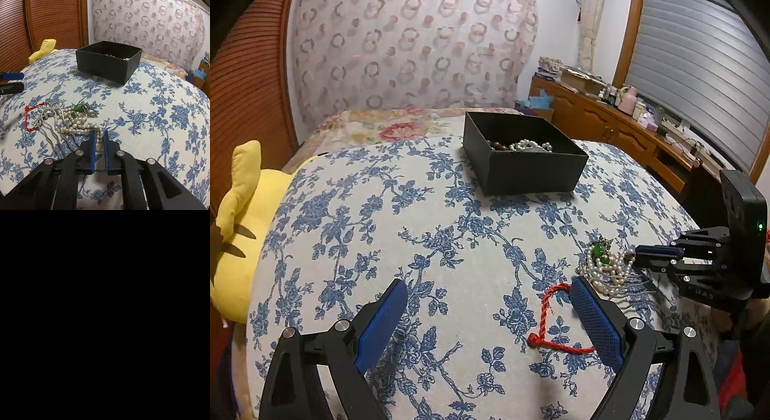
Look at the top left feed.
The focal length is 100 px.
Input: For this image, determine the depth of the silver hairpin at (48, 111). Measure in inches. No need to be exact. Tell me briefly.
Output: Roughly 6 inches.
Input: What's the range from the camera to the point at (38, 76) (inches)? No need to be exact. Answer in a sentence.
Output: The depth is 9 inches.
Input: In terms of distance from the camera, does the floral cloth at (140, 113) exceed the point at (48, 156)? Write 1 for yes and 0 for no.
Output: 1
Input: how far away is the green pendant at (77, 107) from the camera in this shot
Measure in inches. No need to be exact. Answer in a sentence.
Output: The green pendant at (77, 107) sits about 6 inches away.
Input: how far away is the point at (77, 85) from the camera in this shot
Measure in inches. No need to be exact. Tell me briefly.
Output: Somewhere near 8 inches.
